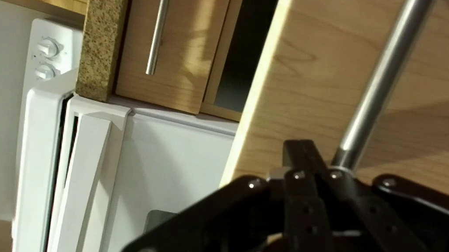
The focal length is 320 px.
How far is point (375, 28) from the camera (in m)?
0.150
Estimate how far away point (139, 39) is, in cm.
43.9
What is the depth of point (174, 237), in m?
0.093
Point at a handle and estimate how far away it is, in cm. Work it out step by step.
Location: (381, 79)
Endpoints: (378, 61), (399, 71)
Span in the image = √((399 - 378)² + (71 - 61)²) = 23 px
True span ≈ 1.0 cm
Distance from the camera = focal length × true span / span in the image = 320 × 1.0 / 23 = 13.9 cm
